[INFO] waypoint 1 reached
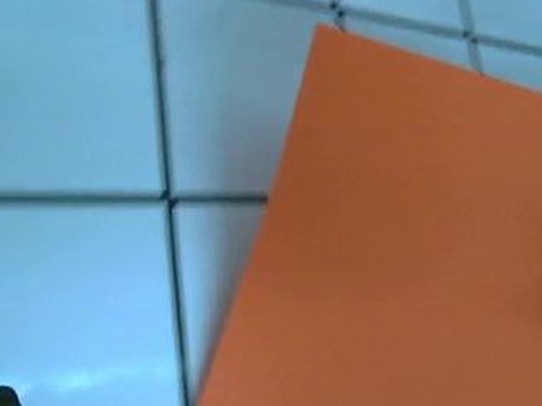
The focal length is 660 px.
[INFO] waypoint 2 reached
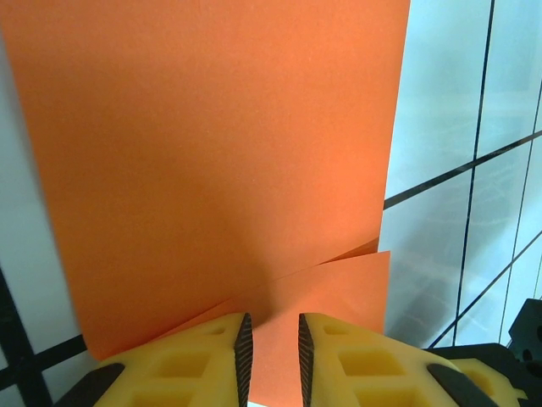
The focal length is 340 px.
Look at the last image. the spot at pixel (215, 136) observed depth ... 76mm
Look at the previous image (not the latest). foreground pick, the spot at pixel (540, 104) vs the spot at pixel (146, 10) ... the spot at pixel (540, 104)
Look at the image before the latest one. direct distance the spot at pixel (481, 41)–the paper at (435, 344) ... 236mm
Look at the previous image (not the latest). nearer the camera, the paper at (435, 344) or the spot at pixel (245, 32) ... the paper at (435, 344)
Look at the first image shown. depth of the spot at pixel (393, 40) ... 347mm
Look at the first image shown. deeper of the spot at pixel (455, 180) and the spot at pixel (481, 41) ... the spot at pixel (481, 41)
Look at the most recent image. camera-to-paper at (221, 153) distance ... 77mm
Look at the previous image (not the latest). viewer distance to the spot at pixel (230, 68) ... 289mm
